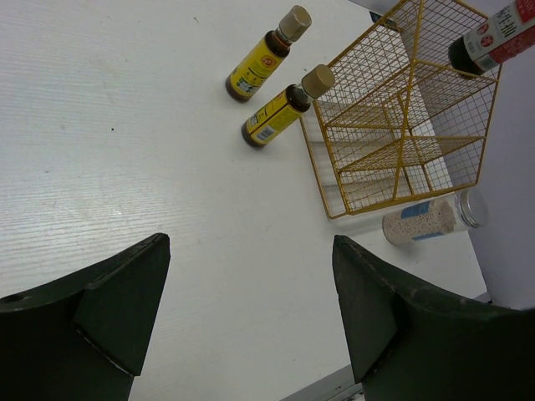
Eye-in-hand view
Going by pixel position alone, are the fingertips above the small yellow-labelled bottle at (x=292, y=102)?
no
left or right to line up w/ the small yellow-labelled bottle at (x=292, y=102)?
right
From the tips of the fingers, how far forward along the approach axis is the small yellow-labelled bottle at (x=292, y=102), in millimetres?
about 254 mm
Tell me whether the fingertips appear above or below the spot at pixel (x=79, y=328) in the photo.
above
